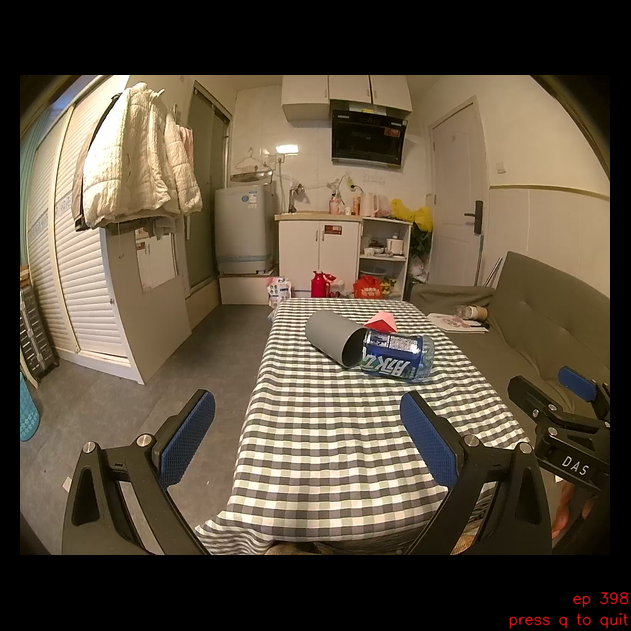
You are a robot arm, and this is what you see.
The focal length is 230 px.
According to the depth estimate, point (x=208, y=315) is 181 cm from the camera.
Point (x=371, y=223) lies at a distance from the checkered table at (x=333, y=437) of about 210 cm.
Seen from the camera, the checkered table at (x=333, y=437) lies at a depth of 24 cm.
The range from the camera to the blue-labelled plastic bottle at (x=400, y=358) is 30 cm.
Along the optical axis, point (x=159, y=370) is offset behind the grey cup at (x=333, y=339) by 76 cm.
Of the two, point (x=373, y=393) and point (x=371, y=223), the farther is point (x=371, y=223).
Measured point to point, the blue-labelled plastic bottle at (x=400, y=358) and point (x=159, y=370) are 128 cm apart.
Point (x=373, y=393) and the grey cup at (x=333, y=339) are 10 cm apart.
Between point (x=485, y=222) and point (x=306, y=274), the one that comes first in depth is point (x=485, y=222).
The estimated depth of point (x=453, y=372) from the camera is 34 cm.
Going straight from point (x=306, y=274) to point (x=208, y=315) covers 93 cm.
